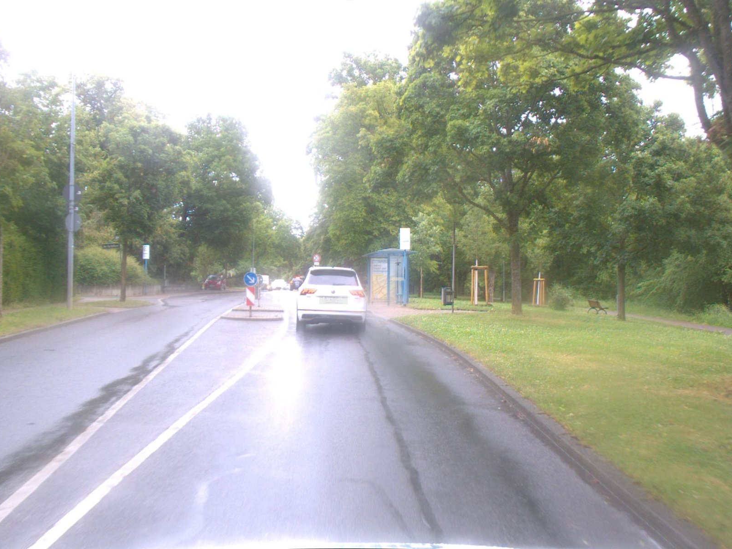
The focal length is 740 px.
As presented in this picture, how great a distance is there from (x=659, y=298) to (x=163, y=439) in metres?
47.3

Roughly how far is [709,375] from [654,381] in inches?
34.9

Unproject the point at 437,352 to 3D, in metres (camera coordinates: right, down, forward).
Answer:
(1.42, 1.48, 14.83)

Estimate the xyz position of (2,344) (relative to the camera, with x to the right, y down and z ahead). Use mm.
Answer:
(-6829, 1255, 13701)

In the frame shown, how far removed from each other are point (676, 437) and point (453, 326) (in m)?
12.5

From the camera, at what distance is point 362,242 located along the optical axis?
48.3 meters

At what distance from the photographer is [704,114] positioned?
380 inches

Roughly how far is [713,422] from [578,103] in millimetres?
15300

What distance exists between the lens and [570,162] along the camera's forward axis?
2299 cm

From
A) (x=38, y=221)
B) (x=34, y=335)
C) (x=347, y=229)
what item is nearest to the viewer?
(x=34, y=335)

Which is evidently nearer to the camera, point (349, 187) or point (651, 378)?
point (651, 378)

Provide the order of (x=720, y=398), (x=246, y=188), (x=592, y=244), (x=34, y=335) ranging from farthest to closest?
(x=246, y=188) → (x=592, y=244) → (x=34, y=335) → (x=720, y=398)

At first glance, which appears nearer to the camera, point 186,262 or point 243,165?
point 186,262

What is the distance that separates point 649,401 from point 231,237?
69096 mm

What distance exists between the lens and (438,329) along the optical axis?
1847cm

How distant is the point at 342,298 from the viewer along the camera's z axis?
59.3 feet

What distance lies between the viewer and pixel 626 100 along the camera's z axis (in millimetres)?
23529

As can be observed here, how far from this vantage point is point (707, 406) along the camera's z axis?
8157mm

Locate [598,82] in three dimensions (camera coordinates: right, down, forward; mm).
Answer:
(3579, -2828, 11473)

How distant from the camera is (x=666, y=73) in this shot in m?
9.88

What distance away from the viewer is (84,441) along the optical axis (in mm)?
6431

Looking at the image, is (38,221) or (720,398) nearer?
(720,398)

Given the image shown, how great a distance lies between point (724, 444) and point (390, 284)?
3000 centimetres
